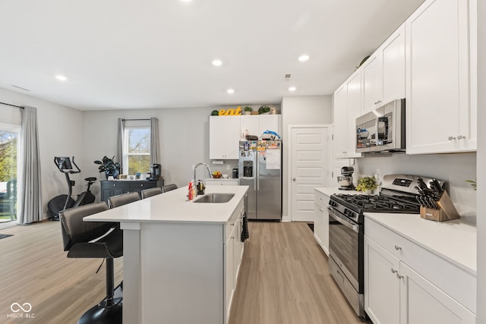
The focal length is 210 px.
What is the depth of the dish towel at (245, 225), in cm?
260.3
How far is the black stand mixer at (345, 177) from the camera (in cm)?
296.7
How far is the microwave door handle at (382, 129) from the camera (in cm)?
186.5
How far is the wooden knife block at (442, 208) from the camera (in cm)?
142.0
